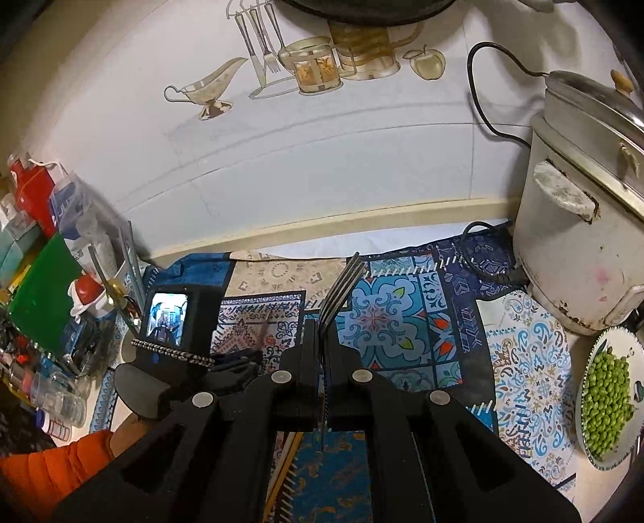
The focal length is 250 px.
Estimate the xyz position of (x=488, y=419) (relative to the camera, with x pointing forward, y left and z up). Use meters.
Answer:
(0.173, -0.180, -0.159)

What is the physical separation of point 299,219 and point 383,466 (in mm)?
386

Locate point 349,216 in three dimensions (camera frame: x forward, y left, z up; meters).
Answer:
(0.385, -0.056, 0.079)

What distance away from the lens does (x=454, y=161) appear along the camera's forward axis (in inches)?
11.66

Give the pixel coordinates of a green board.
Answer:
(40,297)

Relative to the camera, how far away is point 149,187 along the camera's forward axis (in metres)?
0.368

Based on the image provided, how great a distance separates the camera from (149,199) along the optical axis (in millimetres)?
390

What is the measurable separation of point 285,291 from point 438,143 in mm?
313

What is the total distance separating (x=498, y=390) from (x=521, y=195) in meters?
0.325

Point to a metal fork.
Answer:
[340,287]

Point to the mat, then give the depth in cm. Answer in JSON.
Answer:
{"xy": [402, 321], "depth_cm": 28.5}

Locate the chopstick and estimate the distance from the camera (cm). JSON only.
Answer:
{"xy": [282, 468], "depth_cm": 19.9}

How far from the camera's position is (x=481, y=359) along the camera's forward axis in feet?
0.705

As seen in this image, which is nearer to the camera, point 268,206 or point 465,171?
point 465,171

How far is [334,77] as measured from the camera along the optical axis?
236mm

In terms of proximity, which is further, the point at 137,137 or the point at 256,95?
the point at 137,137

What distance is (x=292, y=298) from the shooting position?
358 millimetres

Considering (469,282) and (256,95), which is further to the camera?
(469,282)

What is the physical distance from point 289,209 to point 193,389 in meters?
0.310

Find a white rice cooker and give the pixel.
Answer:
[583,225]

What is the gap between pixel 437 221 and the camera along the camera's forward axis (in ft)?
1.167

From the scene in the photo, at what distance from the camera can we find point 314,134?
297 mm
